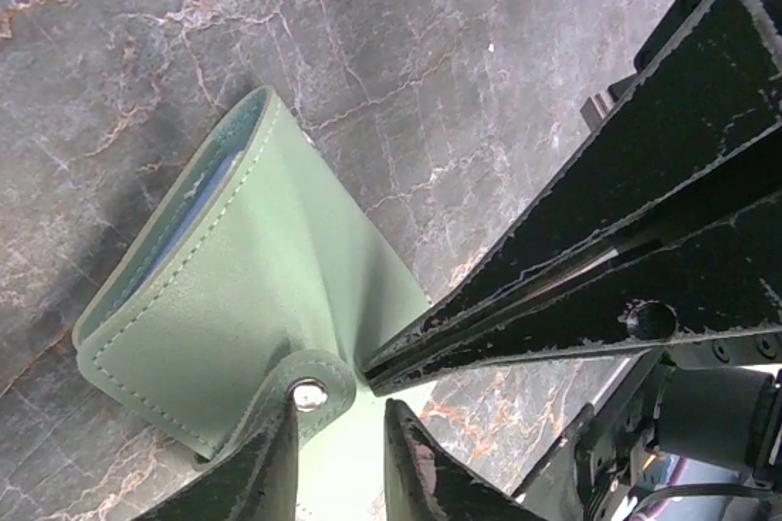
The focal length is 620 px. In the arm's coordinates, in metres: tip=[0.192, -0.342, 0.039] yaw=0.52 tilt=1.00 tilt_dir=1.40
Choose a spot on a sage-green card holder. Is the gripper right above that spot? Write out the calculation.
Sage-green card holder: at (259, 293)
Where the gripper would land: (320, 409)
Offset right in the image ≈ -0.017 m
Offset up in the image ≈ 0.031 m
Image right, in the arm's axes = (cos(yaw), sin(yaw)) = (cos(0.52), sin(0.52)) = (0.868, 0.497)
Image up, in the arm's axes = (-sin(yaw), cos(yaw)) = (-0.497, 0.868)
Move = offset right × image right + offset up × image up = -0.017 × (0.868, 0.497) + 0.031 × (-0.497, 0.868) = (-0.030, 0.018) m
New position = tip + move = (0.192, -0.342) + (-0.030, 0.018) = (0.162, -0.324) m
Distance to move = √((-0.030)² + 0.018²) = 0.035 m
Lined up (within 0.02 m)? 0.035 ≥ 0.02, so no
